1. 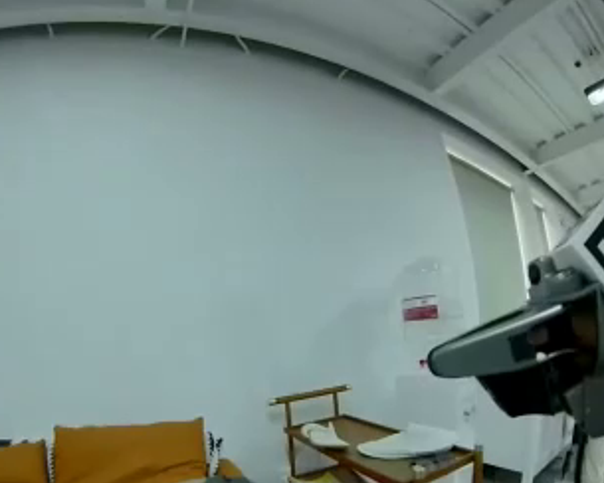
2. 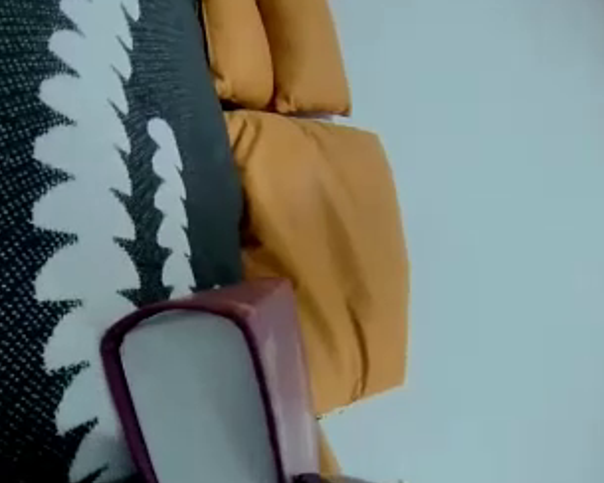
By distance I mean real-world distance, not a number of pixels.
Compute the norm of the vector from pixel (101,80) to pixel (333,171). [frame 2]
Estimated: 18.6 in.
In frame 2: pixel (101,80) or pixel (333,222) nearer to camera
Pixel (101,80) is closer.
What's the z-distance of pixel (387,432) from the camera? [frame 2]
The depth is 27.6 in.
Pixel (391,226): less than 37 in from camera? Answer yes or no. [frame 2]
yes
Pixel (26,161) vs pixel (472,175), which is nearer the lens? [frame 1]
Pixel (26,161), by the look of it.
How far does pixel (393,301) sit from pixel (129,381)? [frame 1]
~54.5 in
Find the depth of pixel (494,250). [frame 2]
The camera is 31.4 in from pixel (494,250).
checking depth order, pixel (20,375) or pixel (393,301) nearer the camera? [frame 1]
Pretty sure it's pixel (20,375).
